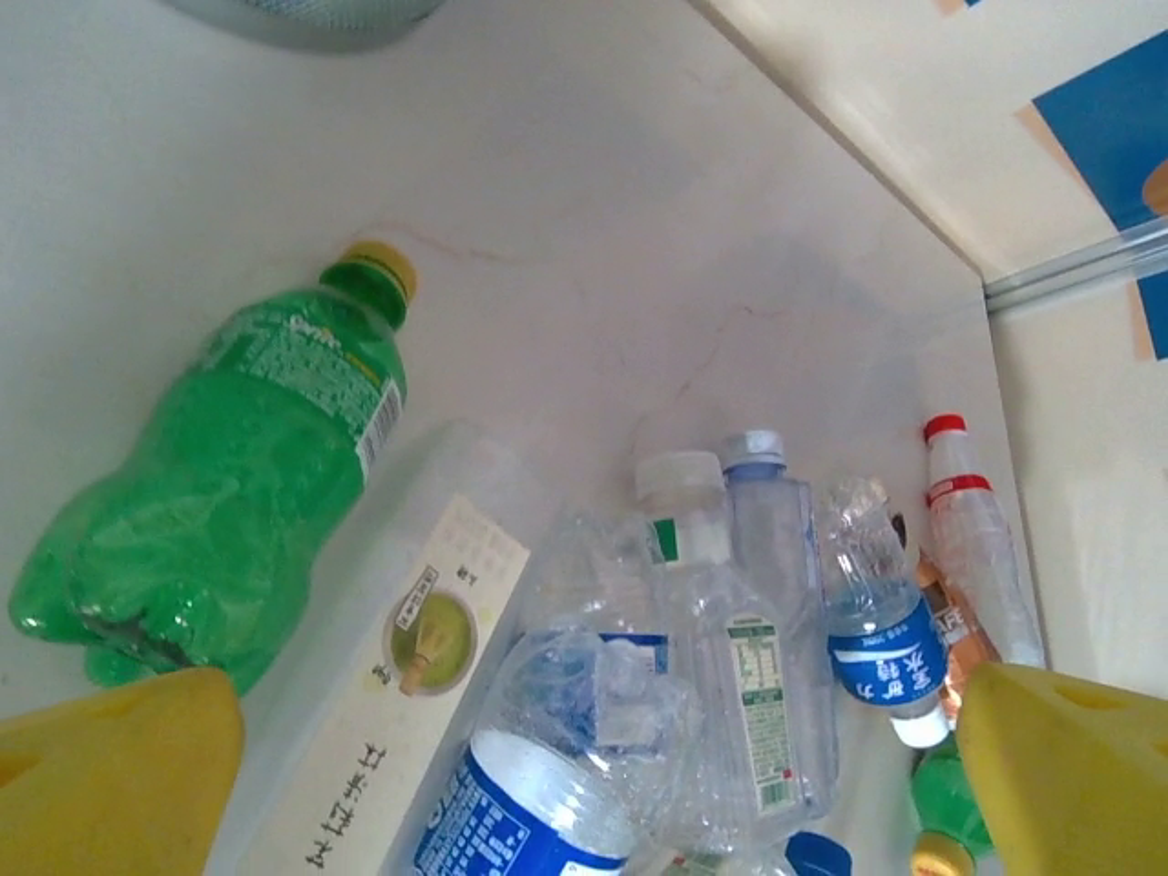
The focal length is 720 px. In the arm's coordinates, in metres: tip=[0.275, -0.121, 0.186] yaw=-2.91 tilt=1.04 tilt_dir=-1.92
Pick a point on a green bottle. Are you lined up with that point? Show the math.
Green bottle: pixel (221, 475)
Going straight down, the gripper lands at: (256, 707)
Gap right in the image ≈ -0.023 m
Gap up in the image ≈ 0.053 m
Image right, in the arm's axes = (cos(yaw), sin(yaw)) = (cos(-2.91), sin(-2.91)) = (-0.973, -0.230)
Image up, in the arm's axes = (-sin(yaw), cos(yaw)) = (0.230, -0.973)
Move = gap right × image right + gap up × image up = -0.023 × (-0.973, -0.230) + 0.053 × (0.230, -0.973) = (0.035, -0.046) m
Target = tip + move = (0.275, -0.121) + (0.035, -0.046) = (0.310, -0.167) m
Distance to move = √(0.035² + (-0.046)²) = 0.058 m
Lined up (within 0.02 m)? 0.058 ≥ 0.02, so no
